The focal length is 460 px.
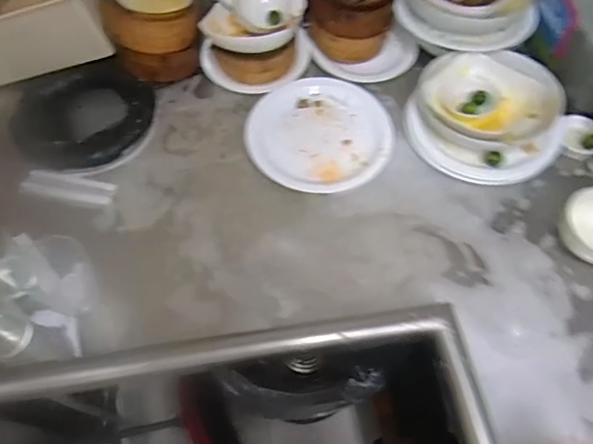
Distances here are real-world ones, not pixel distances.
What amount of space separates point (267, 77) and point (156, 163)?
250mm

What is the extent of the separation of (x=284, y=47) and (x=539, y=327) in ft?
1.928

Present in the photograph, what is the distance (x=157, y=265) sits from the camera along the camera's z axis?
64.3 centimetres

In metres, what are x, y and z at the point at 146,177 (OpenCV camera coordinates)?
(-0.231, -0.068, 0.712)

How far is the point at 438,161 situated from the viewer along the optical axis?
2.366 feet

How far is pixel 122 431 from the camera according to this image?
1201 millimetres

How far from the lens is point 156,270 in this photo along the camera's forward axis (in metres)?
0.639

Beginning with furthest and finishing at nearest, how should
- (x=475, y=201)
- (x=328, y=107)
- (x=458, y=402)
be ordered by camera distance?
(x=328, y=107)
(x=475, y=201)
(x=458, y=402)

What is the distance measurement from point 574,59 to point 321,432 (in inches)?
41.91

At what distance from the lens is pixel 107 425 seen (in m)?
1.161

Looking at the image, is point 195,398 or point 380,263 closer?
point 380,263

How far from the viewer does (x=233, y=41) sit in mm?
787

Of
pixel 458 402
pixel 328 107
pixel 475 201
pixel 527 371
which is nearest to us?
pixel 458 402

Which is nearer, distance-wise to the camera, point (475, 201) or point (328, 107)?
point (475, 201)

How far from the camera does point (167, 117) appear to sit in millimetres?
780

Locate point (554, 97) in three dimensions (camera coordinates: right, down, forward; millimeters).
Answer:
(394, -190, 709)

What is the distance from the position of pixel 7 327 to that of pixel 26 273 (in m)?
0.071

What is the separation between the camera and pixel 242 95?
0.813 metres

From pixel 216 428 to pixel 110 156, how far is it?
2.739 feet

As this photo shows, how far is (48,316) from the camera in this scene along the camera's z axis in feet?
1.917

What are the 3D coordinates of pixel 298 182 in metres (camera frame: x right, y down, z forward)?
(0.003, -0.061, 0.710)

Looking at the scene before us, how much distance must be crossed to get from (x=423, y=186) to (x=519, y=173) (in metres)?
0.143

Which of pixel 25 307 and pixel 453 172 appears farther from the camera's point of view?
pixel 453 172
